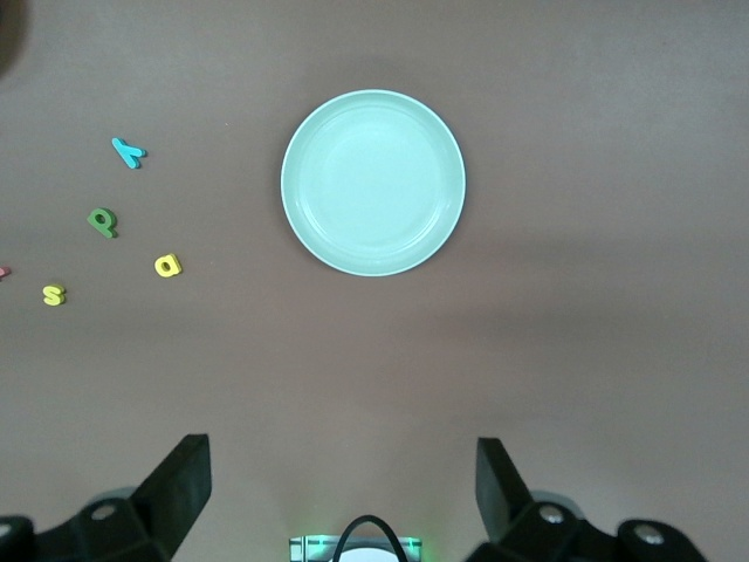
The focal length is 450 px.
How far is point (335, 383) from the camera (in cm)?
59.0
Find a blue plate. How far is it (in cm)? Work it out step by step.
Location: (372, 175)
Opposite edges: (373, 90), (373, 275)
Apparent size = 275 − 90 = 185 px
Real size ≈ 19.8 cm
Depth = focal length × real size / apparent size = 450 × 19.8 / 185 = 48.2 cm
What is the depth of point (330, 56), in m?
0.47
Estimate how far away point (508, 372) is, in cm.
59.0
